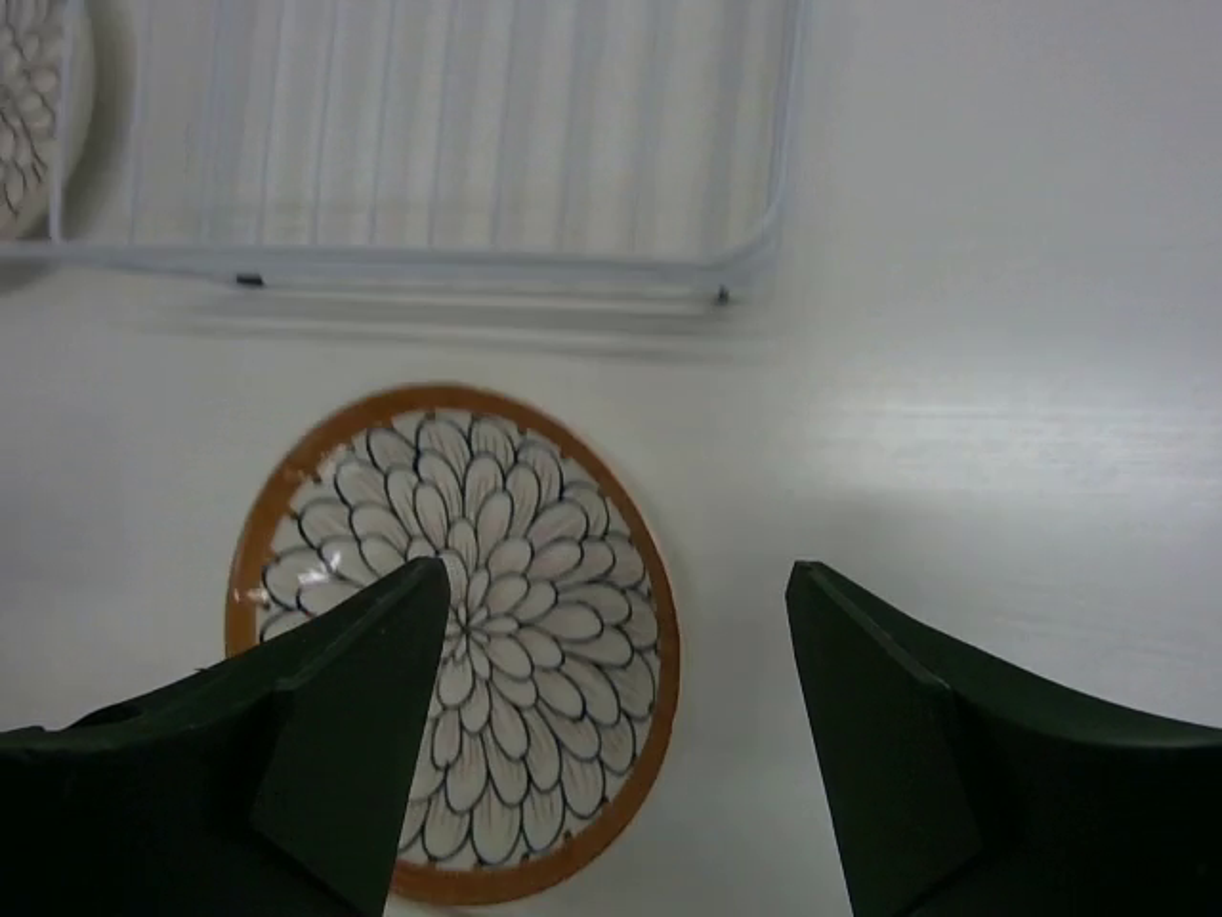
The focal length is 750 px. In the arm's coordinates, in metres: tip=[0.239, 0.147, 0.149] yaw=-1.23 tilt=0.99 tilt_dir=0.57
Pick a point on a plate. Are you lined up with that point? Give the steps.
Plate: pixel (558, 679)
Going straight down, the gripper lands at: (746, 558)
Error right in the image ≈ -0.080 m
Error up in the image ≈ -0.050 m
Image right, in the arm's axes = (cos(yaw), sin(yaw)) = (cos(-1.23), sin(-1.23)) = (0.334, -0.942)
Image up, in the arm's axes = (-sin(yaw), cos(yaw)) = (0.942, 0.334)
Move = error right × image right + error up × image up = -0.080 × (0.334, -0.942) + (-0.050) × (0.942, 0.334) = (-0.074, 0.059) m
Goal = tip + move = (0.239, 0.147) + (-0.074, 0.059) = (0.165, 0.206) m
Distance to move = √((-0.074)² + 0.059²) = 0.095 m
Lined up (within 0.02 m)? 0.095 ≥ 0.02, so no
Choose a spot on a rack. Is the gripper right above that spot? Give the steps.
Rack: pixel (575, 144)
Going straight down, the gripper lands at: (746, 558)
Error right in the image ≈ -0.069 m
Error up in the image ≈ 0.182 m
Image right, in the arm's axes = (cos(yaw), sin(yaw)) = (cos(-1.23), sin(-1.23)) = (0.334, -0.942)
Image up, in the arm's axes = (-sin(yaw), cos(yaw)) = (0.942, 0.334)
Move = error right × image right + error up × image up = -0.069 × (0.334, -0.942) + 0.182 × (0.942, 0.334) = (0.148, 0.126) m
Goal = tip + move = (0.239, 0.147) + (0.148, 0.126) = (0.387, 0.273) m
Distance to move = √(0.148² + 0.126²) = 0.194 m
Lined up (within 0.02 m)? 0.194 ≥ 0.02, so no
